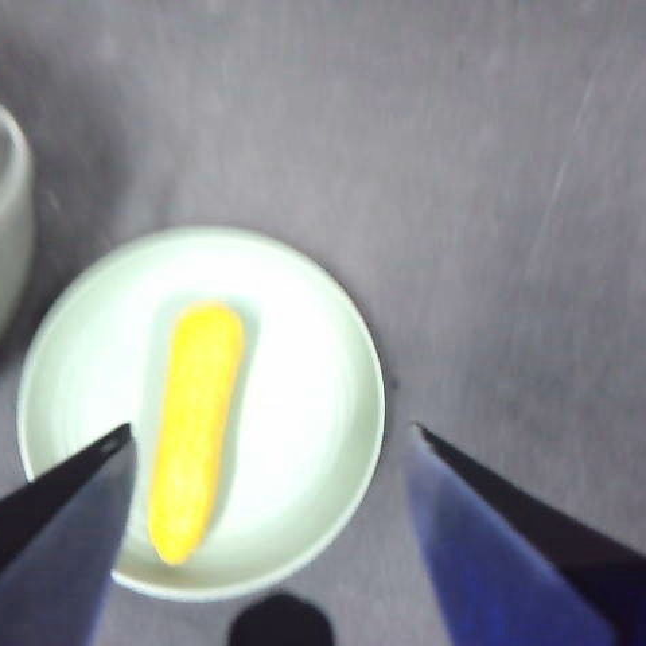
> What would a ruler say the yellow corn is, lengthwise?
Roughly 137 mm.
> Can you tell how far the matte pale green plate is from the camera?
Roughly 350 mm.
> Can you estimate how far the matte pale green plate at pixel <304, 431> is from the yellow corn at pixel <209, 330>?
Roughly 81 mm.
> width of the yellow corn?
Roughly 33 mm.
